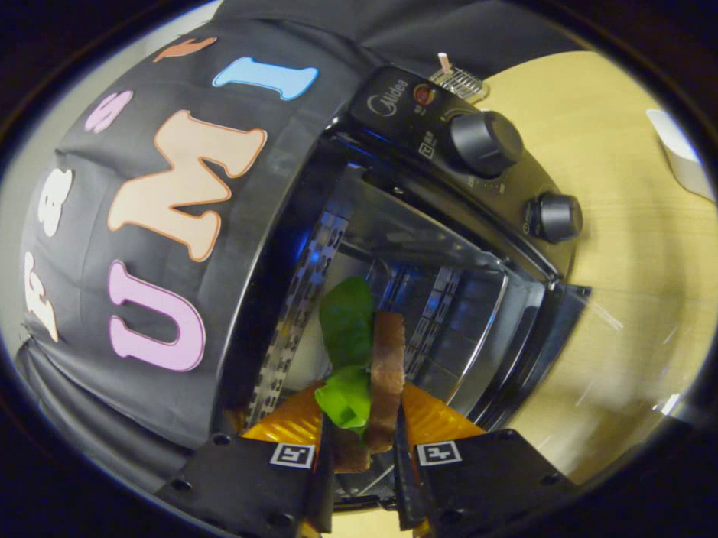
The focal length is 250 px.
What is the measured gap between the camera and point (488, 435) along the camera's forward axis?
5.9 cm

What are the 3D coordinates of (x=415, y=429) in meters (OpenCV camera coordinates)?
(0.022, 0.073, 0.078)

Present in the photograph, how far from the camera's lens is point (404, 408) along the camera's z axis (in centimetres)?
9.6

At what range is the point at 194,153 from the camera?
1.355ft

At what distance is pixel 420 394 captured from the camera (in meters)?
0.107

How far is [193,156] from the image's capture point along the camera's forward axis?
41.3 cm

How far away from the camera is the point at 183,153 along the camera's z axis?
405 millimetres

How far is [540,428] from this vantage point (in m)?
0.111

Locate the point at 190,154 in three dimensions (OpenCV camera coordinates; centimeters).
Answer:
(-38.0, -30.0, 41.0)

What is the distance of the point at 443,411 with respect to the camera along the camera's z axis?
8.8 centimetres

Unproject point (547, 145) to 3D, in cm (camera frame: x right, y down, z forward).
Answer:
(23.5, -18.4, 21.0)

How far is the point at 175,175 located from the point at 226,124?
0.579ft

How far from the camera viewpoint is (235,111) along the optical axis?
0.428 metres
